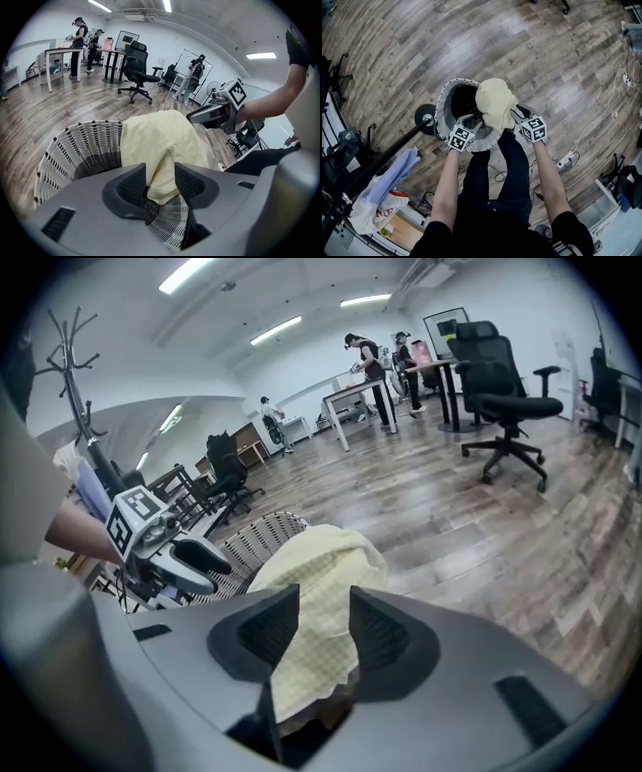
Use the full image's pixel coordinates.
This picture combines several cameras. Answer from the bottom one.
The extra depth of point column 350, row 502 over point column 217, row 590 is 3 feet.
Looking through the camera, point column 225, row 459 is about 5 feet away.
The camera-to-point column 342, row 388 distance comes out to 6 feet.
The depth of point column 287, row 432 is 15 feet.
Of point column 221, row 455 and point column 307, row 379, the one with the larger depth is point column 307, row 379.
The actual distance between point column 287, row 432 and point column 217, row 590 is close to 17 feet.
